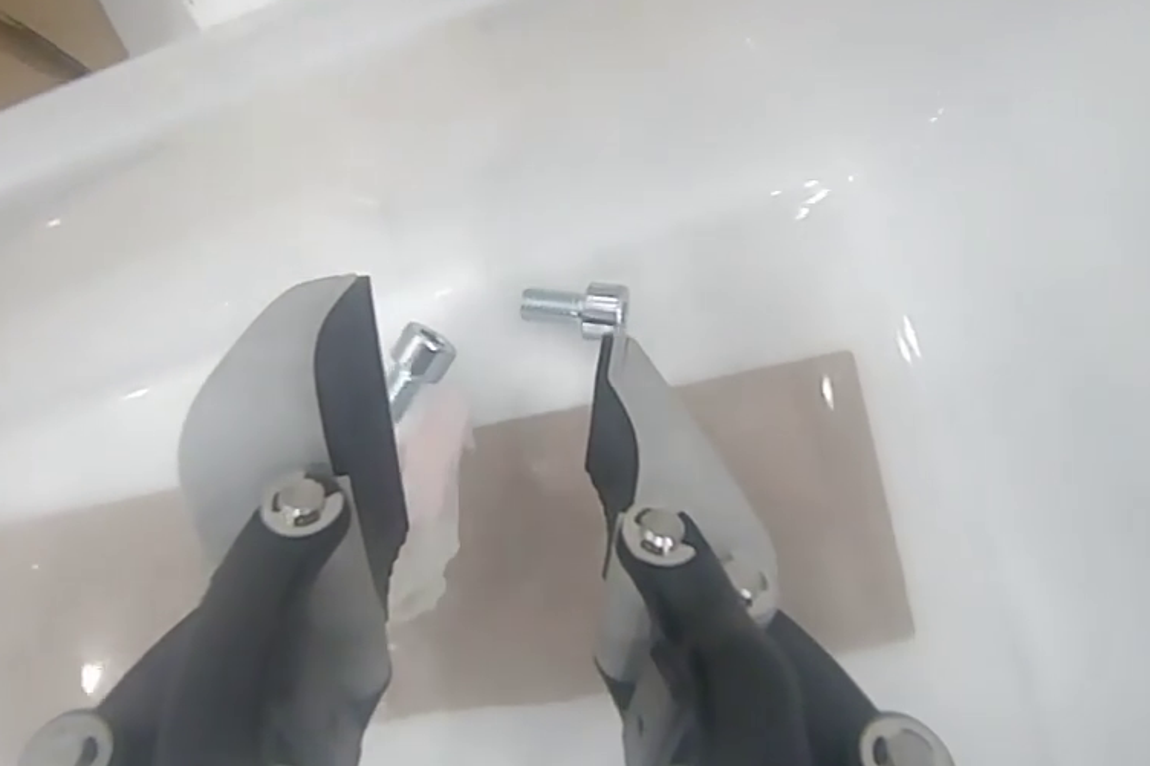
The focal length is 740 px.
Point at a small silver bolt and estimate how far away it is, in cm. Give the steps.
Position in the image: (600, 309)
Endpoints: (520, 310), (626, 310)
Apparent size = 626 - 520 = 106 px
True size ≈ 2.3 cm
Depth = focal length × true size / apparent size = 740 × 2.3 / 106 = 16.1 cm
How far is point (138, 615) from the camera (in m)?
0.167
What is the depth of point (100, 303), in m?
0.173
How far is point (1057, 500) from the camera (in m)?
0.149
